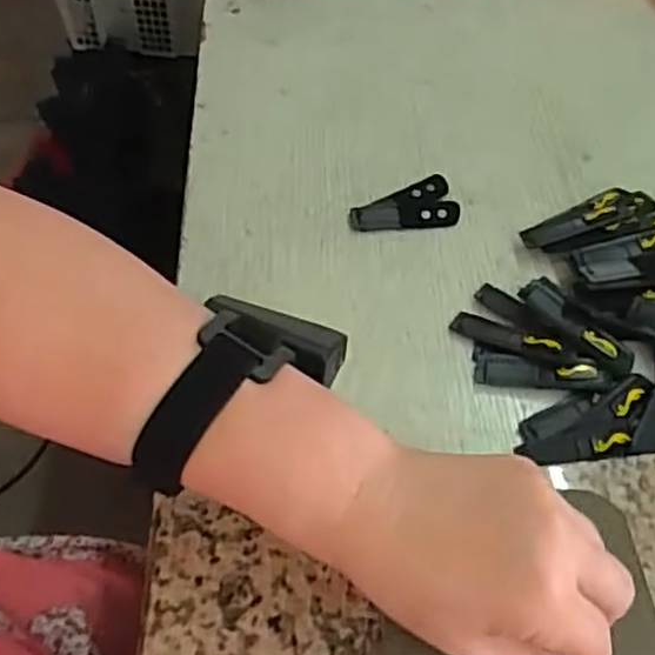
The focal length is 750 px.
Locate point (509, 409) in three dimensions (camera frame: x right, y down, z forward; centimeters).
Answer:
(10.9, 4.7, 44.9)

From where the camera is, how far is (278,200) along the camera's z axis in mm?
546

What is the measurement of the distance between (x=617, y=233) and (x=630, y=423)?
0.441 feet

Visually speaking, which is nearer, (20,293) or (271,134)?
(20,293)

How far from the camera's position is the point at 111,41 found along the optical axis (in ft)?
4.15

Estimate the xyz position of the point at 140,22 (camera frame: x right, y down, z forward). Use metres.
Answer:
(-0.311, -0.509, 1.219)

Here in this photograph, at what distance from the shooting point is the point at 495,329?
1.557ft

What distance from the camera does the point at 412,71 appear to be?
63.2 centimetres

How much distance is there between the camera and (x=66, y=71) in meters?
1.12

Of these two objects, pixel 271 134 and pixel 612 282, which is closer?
pixel 612 282

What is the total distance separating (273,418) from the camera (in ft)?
1.02

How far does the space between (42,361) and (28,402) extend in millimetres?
22

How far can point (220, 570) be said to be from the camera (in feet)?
1.24

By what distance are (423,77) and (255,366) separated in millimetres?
410

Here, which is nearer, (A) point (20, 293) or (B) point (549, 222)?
(A) point (20, 293)

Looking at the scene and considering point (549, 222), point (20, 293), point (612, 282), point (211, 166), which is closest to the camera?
point (20, 293)

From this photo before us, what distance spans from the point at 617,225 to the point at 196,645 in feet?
1.16

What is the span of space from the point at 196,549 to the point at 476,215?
29.5cm

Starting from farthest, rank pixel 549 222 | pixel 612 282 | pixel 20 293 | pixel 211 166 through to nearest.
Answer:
1. pixel 211 166
2. pixel 549 222
3. pixel 612 282
4. pixel 20 293

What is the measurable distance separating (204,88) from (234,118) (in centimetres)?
4.6

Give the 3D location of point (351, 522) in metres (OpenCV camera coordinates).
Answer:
(0.010, 0.070, 0.293)

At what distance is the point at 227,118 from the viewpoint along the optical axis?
1.989 feet

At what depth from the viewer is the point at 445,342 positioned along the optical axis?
1.560 feet
